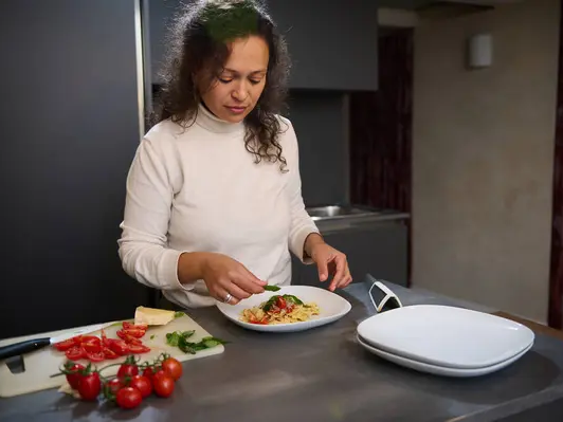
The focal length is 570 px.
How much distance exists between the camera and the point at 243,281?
0.99m

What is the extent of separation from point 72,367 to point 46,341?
0.66 feet

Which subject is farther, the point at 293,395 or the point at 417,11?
the point at 417,11

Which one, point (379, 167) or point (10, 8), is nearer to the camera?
point (10, 8)

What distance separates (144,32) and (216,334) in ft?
4.76

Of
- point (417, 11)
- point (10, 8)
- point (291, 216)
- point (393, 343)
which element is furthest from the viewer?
point (417, 11)

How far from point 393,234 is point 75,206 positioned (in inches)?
59.0

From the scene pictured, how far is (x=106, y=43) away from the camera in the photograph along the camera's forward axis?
203 centimetres

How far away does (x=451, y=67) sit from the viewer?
3.68 metres

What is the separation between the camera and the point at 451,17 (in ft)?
12.0

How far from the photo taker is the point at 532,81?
3.11m

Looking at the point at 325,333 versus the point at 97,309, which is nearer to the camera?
the point at 325,333

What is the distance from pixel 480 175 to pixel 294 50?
5.10 feet

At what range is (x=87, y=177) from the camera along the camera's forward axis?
203 cm

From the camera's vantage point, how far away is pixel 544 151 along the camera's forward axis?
3.08 meters

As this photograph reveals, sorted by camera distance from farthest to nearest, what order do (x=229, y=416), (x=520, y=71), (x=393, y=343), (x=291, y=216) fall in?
(x=520, y=71) → (x=291, y=216) → (x=393, y=343) → (x=229, y=416)

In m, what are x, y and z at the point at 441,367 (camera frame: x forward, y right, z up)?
(0.79, 0.22, -0.22)

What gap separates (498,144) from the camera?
3375 mm

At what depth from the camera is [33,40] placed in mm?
1920

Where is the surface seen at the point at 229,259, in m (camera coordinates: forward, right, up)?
(1.03, -0.10, -0.09)

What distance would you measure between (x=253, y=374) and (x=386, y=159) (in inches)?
142

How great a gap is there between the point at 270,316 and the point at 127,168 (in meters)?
1.23

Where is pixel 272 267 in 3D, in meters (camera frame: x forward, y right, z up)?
(1.36, -0.02, -0.13)
